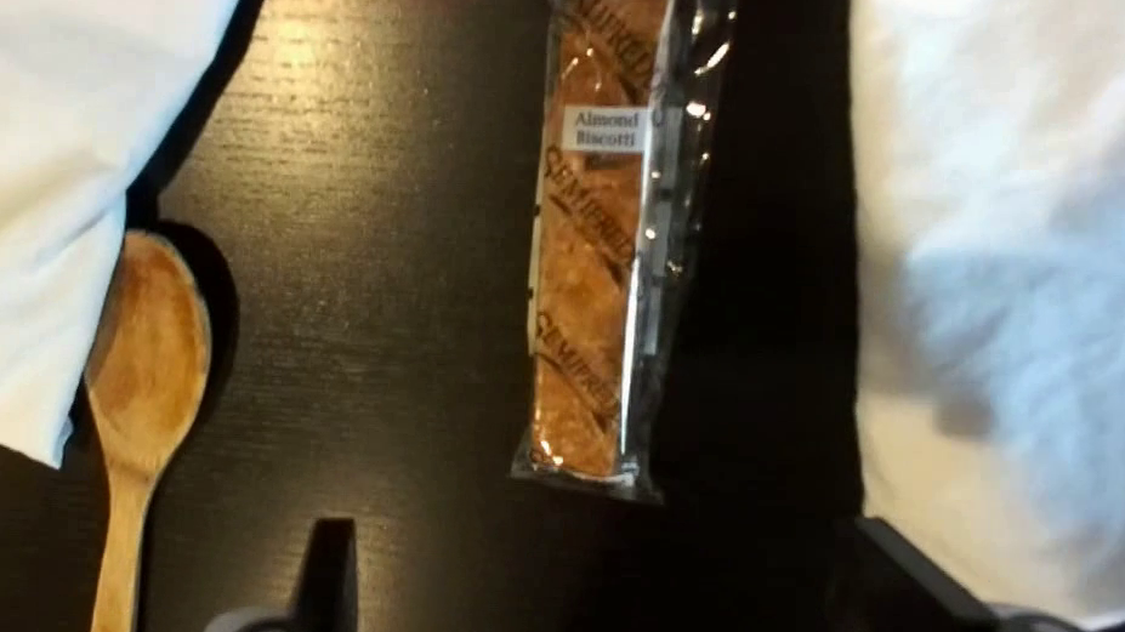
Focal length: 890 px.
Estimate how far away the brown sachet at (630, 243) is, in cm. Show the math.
True size ~ 4.6 cm
Edges: (532, 235), (697, 249)
Size in the image = sqrt((697 - 532)**2 + (249 - 235)**2) = 166 px
Depth = focal length * true size / size in the image = 890 * 4.6 / 166 = 24.7 cm
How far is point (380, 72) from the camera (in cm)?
23.7
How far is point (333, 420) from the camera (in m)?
0.291
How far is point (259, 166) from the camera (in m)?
0.257
